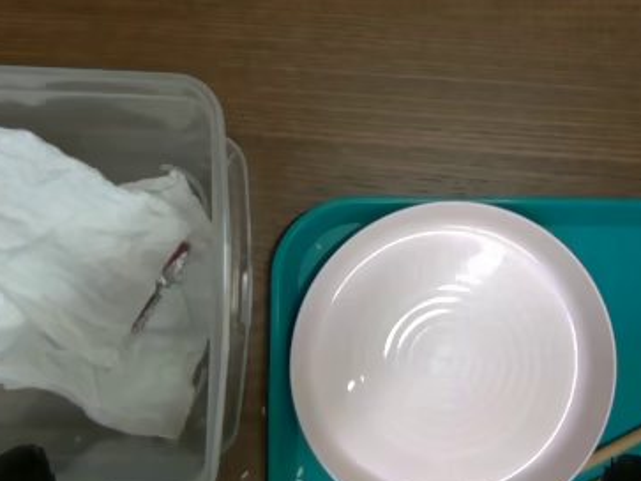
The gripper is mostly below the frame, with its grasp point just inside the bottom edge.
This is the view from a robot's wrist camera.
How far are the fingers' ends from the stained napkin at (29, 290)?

The Euclidean distance from the gripper fingertips to the stained napkin at (29, 290) is 9.8 in.

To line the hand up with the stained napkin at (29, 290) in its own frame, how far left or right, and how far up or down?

Aligning the claw with the stained napkin at (29, 290) in the gripper's frame takes 6.0 in to the left and 2.5 in down.

